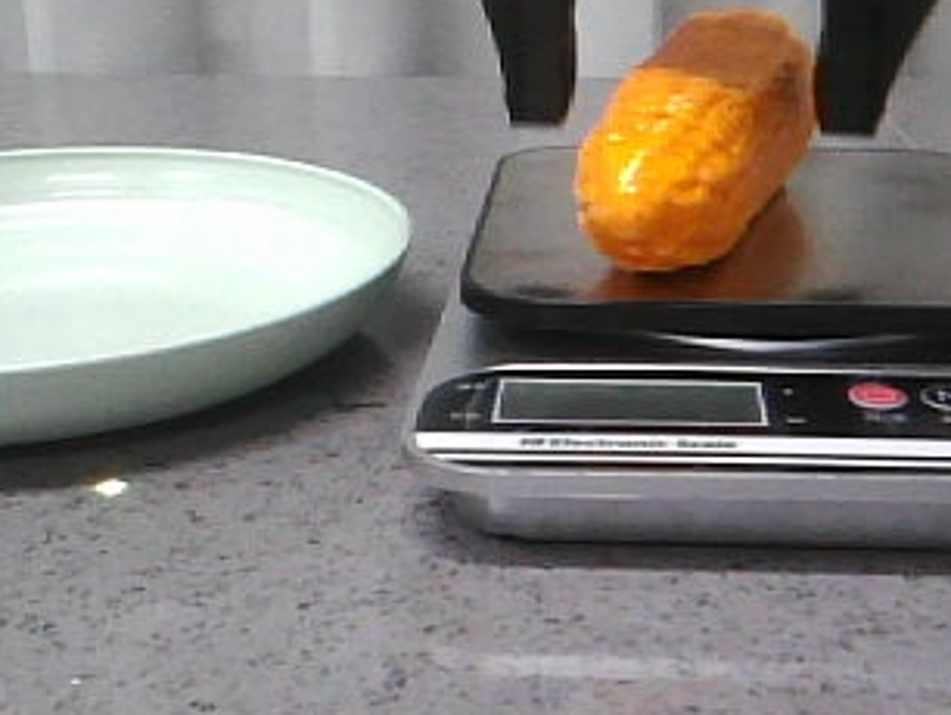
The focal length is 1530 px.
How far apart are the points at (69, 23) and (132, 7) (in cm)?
3.1
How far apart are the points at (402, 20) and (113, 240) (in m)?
0.351
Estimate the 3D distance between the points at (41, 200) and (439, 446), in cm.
24.5
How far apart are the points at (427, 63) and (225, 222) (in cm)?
37.4
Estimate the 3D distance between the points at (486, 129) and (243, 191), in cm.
40.1
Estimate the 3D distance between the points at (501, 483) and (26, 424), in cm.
10.6
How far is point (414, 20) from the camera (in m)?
0.795
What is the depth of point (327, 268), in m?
0.439
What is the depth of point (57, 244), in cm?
47.1
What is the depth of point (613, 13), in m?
0.750
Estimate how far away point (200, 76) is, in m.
0.835
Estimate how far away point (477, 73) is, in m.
0.837
